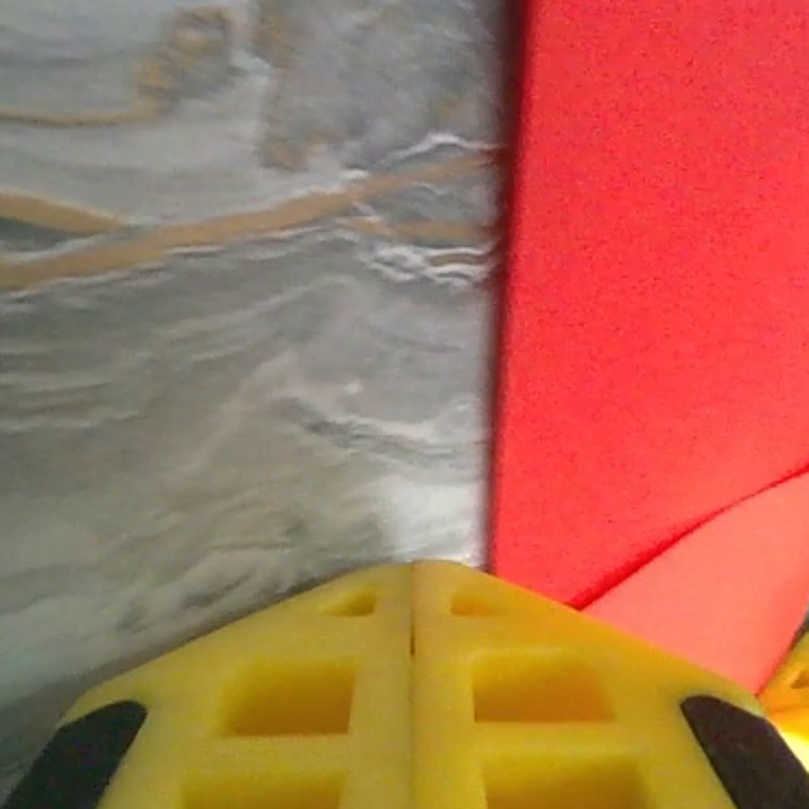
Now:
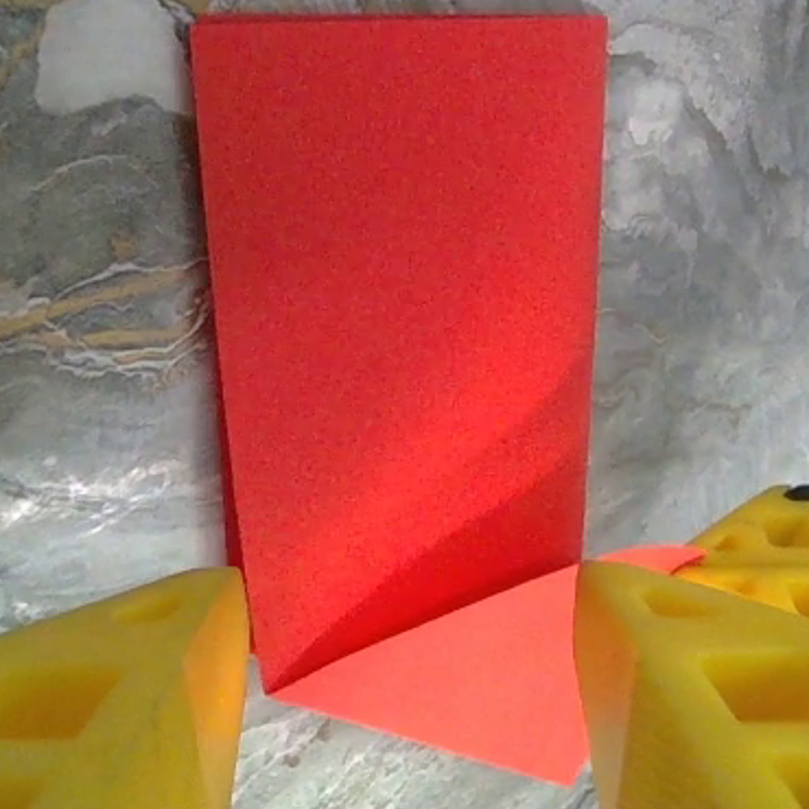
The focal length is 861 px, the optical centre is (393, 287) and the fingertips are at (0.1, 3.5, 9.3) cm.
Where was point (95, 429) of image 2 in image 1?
[401, 350]
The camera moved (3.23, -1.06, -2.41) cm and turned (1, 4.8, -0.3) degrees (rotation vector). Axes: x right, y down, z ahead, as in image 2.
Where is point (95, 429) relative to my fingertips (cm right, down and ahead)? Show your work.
In image 1: (401, 350)
Lens distortion: small
With the camera's turn undone = (401, 350) rotated by (-1, -4.8, 0.3) degrees = (328, 365)
Parallax in x = 328 - 95 = 233 px
Pixels from centre = 328 - 393 = -65 px
Depth = (focal length * move right - pixels from centre * move ahead) / parallax = (861 * 3.23 - (-65) * (-2.41)) / 233 = (2781.03 - 156.65) / 233 = 2624.38 / 233 = 11.3 cm
Right of the camera = (x - centre x) * depth / focal length = (95 - 393) * 11.3 / 861 = -3.9 cm
Down from the camera = (y - centre y) * depth / focal length = (429 - 287) * 11.3 / 861 = 1.9 cm
Offset = (right, down, depth) - fingertips = (-3.9, 1.9, 11.3) - (0.1, 3.5, 9.3) = (-4.0, -1.6, 2.0) cm
Between the fingers? no
